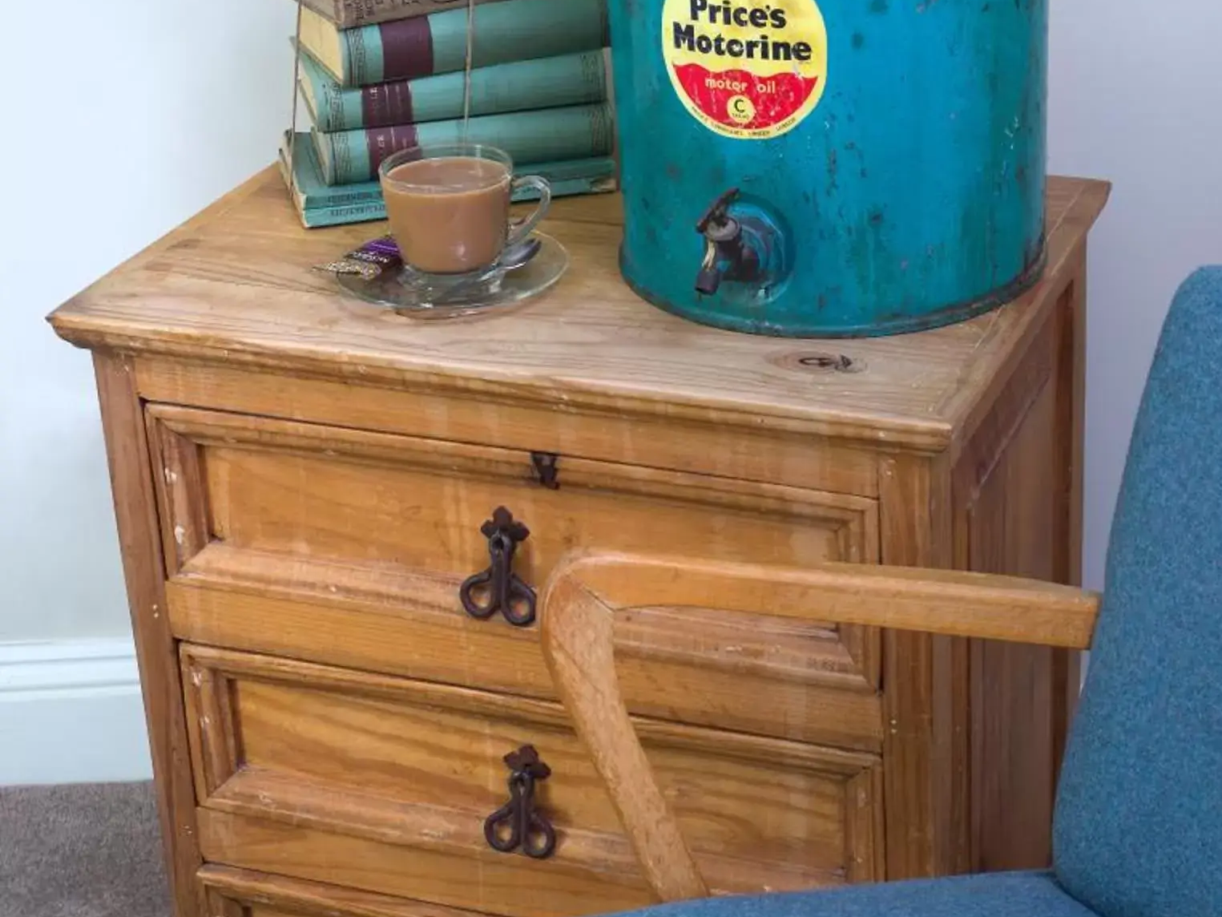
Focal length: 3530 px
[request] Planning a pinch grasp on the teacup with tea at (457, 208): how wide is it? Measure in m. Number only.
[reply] 0.08
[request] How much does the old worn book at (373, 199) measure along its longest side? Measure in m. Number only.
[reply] 0.20
